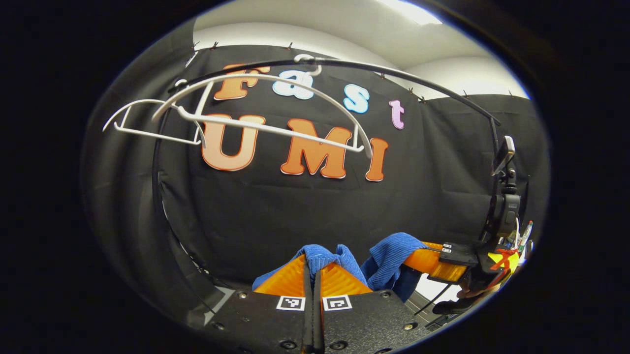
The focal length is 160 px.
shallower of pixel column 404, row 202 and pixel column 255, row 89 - pixel column 255, row 89
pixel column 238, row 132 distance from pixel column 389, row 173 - 862 millimeters
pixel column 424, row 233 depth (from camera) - 806 millimeters
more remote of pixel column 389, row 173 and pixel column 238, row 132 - pixel column 389, row 173
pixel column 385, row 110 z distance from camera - 807 millimeters
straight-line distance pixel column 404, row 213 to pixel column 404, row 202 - 82 millimeters
